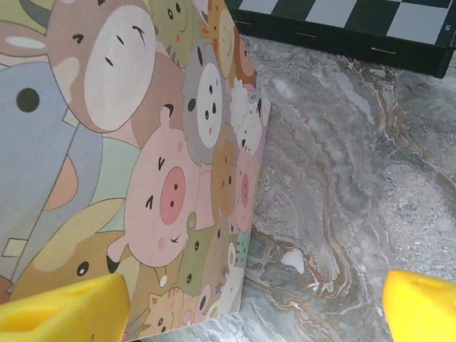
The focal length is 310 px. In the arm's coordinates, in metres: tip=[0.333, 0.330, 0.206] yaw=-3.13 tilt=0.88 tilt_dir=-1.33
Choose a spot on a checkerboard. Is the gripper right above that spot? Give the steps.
Checkerboard: pixel (420, 13)
Going straight down, the gripper lands at: (315, 296)
Error right in the picture ≈ 0.123 m
Error up in the picture ≈ 0.233 m
Picture right, in the arm's axes = (cos(yaw), sin(yaw)) = (cos(-3.13), sin(-3.13)) = (-1.000, -0.012)
Picture up, in the arm's axes = (-sin(yaw), cos(yaw)) = (0.012, -1.000)
Move = error right × picture right + error up × picture up = 0.123 × (-1.000, -0.012) + 0.233 × (0.012, -1.000) = (-0.120, -0.234) m
New position = tip + move = (0.333, 0.330) + (-0.120, -0.234) = (0.213, 0.096) m
Length of the move = √((-0.120)² + (-0.234)²) = 0.263 m
Lined up (within 0.02 m)? 0.263 ≥ 0.02, so no
